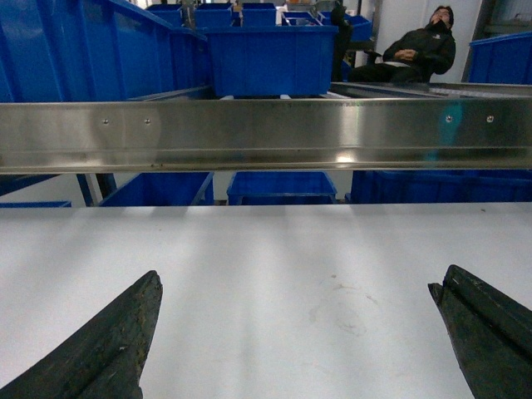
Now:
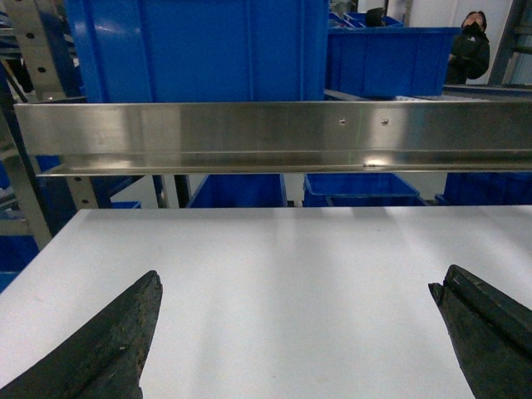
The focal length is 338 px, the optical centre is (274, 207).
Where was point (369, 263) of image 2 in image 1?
[184, 261]
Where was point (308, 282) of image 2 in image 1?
[112, 279]
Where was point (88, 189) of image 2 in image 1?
out of view
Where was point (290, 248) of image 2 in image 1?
[117, 246]
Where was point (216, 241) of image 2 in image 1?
[49, 239]
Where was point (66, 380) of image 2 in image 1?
on the gripper
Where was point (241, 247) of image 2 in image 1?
[70, 245]
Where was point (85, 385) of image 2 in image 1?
on the gripper
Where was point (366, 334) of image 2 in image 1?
hidden
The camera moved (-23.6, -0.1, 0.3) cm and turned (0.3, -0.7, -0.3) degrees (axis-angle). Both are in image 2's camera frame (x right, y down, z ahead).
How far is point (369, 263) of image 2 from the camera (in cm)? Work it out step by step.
Same point in image 1: (184, 261)
Lens distortion: small
Corrected for the turn = (184, 261) rotated by (-0.3, 0.7, 0.3) degrees = (188, 262)
Parallax in x = 188 − 369 = -181 px
Pixels from centre = 188 − 274 = -86 px
Depth = (focal length × move right − pixels from centre × move ahead) / parallax = (338 × (-23.6) − (-86) × 0.3) / (-181) = (-7976.8 − (-25.8)) / (-181) = -7951 / (-181) = 43.9 cm
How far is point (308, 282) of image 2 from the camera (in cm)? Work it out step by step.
Same point in image 1: (112, 279)
Lens distortion: small
Corrected for the turn = (112, 279) rotated by (-0.3, 0.7, 0.3) degrees = (116, 280)
Parallax in x = 116 − 308 = -192 px
Pixels from centre = 116 − 274 = -158 px
Depth = (focal length × move right − pixels from centre × move ahead) / parallax = (338 × (-23.6) − (-158) × 0.3) / (-192) = (-7976.8 − (-47.4)) / (-192) = -7929.4 / (-192) = 41.3 cm
